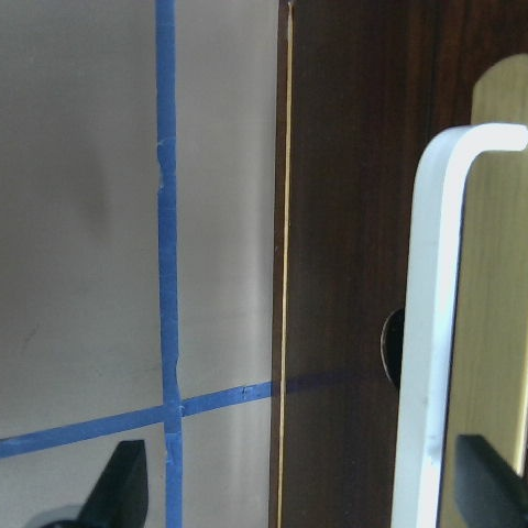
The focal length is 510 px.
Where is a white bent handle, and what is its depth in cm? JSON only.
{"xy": [449, 154], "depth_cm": 14.1}
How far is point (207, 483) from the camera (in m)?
0.305
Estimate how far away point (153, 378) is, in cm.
27.9
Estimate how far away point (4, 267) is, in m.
0.237
